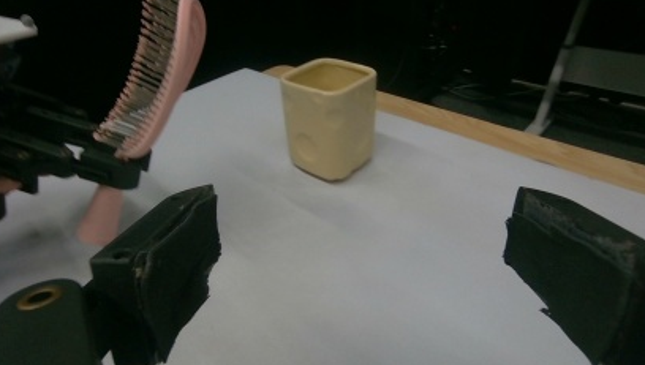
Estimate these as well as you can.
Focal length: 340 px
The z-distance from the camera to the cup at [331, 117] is 13 inches.
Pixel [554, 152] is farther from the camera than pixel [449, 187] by 3 inches.
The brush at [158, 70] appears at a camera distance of 9 inches.
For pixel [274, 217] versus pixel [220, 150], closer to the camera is pixel [274, 217].
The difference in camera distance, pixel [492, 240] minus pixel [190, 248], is 9 inches.
